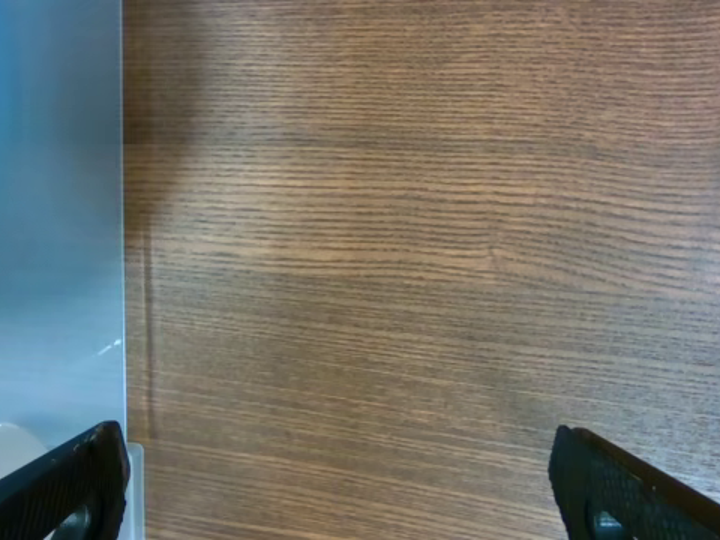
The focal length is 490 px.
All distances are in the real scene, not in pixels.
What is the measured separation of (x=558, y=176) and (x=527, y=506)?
0.133m

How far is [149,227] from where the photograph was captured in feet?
0.681

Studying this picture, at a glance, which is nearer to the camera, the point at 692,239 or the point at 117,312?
the point at 692,239

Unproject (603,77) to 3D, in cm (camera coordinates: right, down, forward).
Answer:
(8.6, -6.8, 17.3)

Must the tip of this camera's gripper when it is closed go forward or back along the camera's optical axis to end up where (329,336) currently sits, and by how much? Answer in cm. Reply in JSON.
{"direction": "forward", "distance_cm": 10.7}

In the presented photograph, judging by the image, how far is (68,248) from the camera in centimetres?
21.4

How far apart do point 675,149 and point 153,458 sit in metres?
0.251

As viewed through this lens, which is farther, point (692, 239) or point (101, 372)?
point (101, 372)

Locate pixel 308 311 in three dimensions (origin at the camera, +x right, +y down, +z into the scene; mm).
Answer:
(-22, 17, 202)

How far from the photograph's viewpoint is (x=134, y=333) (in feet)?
0.709

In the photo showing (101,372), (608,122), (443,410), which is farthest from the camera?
(101,372)

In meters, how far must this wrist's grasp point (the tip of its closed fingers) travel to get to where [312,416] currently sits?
0.119

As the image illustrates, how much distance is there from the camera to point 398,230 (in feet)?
0.628

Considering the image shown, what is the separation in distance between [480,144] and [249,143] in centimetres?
9.1

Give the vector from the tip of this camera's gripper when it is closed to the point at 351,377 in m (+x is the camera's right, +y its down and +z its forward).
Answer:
(-0.002, 0.010, 0.108)

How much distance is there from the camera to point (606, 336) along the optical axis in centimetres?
18.5

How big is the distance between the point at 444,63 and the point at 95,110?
146 millimetres

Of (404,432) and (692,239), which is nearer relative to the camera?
(692,239)

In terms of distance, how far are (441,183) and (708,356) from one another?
11.7 cm

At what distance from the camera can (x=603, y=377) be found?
18.8 cm

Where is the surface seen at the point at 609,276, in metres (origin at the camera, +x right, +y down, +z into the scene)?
(0.093, 0.003, 0.182)

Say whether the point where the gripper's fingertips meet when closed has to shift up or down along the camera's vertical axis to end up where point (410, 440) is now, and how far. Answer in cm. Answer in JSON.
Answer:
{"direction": "down", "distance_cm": 3.6}

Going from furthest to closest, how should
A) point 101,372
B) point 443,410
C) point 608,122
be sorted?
point 101,372 → point 443,410 → point 608,122

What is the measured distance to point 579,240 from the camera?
7.16 inches

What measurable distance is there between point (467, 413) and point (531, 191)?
0.299 feet

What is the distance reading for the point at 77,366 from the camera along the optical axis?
0.223 meters

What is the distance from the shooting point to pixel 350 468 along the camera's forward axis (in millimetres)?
210
